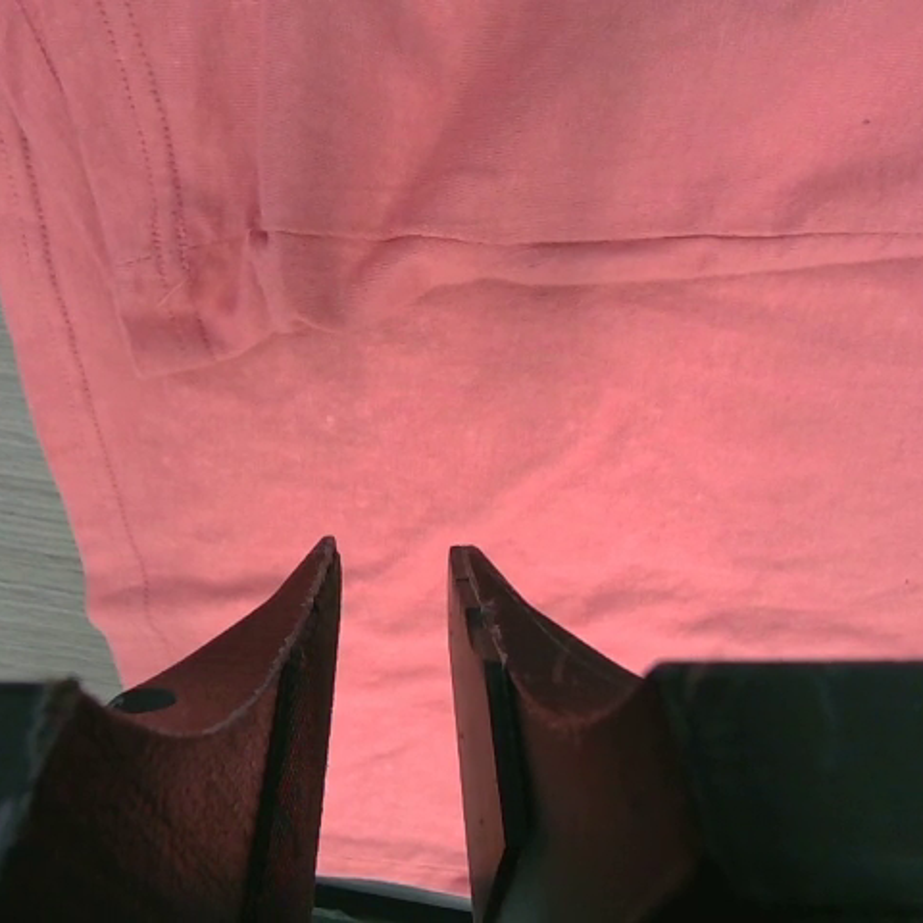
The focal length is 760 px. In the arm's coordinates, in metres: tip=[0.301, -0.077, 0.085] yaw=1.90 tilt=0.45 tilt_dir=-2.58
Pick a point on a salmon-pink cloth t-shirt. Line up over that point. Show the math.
Salmon-pink cloth t-shirt: at (625, 297)
Spot straight below the gripper: (428, 421)
Error right in the image ≈ 0.050 m
Error up in the image ≈ 0.037 m
Image right, in the arm's axes = (cos(yaw), sin(yaw)) = (cos(1.90), sin(1.90)) = (-0.323, 0.946)
Image up, in the arm's axes = (-sin(yaw), cos(yaw)) = (-0.946, -0.323)
Move = error right × image right + error up × image up = 0.050 × (-0.323, 0.946) + 0.037 × (-0.946, -0.323) = (-0.051, 0.035) m
Goal = tip + move = (0.301, -0.077) + (-0.051, 0.035) = (0.250, -0.042) m
Length of the move = √((-0.051)² + 0.035²) = 0.062 m
Lined up already (within 0.02 m)? 0.062 ≥ 0.02, so no
